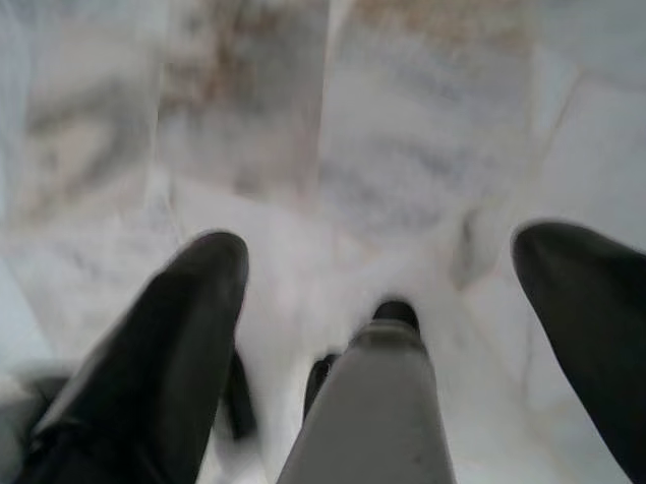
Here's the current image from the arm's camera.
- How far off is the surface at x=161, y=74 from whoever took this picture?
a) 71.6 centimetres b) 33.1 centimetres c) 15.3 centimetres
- a
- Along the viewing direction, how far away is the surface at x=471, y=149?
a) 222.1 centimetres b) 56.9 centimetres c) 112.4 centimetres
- b
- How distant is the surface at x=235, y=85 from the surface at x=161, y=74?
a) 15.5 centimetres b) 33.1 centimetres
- a
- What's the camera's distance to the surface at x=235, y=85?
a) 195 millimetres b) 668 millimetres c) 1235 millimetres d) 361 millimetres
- b
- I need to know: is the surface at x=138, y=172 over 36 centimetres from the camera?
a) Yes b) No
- a
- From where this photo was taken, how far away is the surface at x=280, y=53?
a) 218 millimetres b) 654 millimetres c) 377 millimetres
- b
